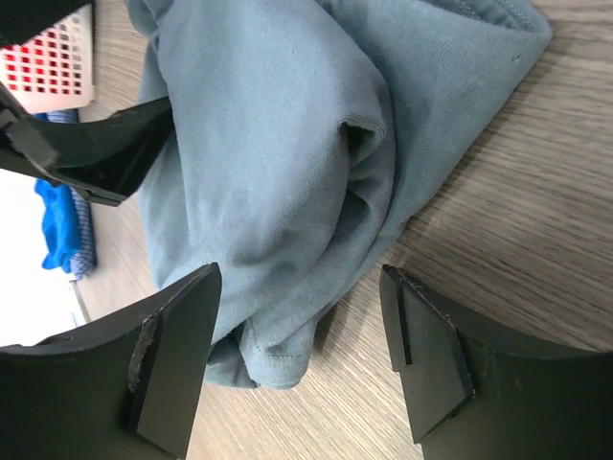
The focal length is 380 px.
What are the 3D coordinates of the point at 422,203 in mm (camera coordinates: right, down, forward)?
(41, -9, 133)

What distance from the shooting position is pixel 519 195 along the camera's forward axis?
11.3 cm

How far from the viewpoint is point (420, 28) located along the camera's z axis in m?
0.12

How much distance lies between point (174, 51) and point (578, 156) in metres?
0.19

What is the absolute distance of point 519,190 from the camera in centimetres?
11.3

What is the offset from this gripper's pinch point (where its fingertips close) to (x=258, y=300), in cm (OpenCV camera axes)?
(-1.8, 1.2, 0.8)

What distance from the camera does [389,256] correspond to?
15.3 centimetres

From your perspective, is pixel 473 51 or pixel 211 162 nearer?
pixel 473 51

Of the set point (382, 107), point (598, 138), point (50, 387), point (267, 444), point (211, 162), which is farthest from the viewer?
point (267, 444)

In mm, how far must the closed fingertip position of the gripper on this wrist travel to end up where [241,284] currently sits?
26

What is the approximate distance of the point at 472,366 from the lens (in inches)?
2.82

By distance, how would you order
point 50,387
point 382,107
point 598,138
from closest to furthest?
point 50,387, point 598,138, point 382,107

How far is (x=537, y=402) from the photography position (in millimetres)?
54

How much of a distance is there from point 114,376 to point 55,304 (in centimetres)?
93.2

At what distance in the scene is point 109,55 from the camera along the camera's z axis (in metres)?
0.43

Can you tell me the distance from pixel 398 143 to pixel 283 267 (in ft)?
0.21

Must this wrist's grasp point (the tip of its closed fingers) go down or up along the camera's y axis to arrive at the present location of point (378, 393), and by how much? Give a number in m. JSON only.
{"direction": "down", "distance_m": 0.054}

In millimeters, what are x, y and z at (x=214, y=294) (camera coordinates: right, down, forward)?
(-36, 25, 142)

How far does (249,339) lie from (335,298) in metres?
0.05

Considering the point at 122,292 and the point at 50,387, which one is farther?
the point at 122,292

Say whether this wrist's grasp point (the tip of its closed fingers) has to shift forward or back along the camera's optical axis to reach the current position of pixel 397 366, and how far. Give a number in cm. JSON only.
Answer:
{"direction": "back", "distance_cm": 2.2}

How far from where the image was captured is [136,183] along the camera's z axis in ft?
0.74

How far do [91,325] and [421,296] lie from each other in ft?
0.28

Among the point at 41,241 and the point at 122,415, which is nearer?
the point at 122,415

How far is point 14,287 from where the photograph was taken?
2.499 ft

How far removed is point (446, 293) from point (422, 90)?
0.07m

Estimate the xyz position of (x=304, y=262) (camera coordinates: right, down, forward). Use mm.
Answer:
(-1, 12, 142)
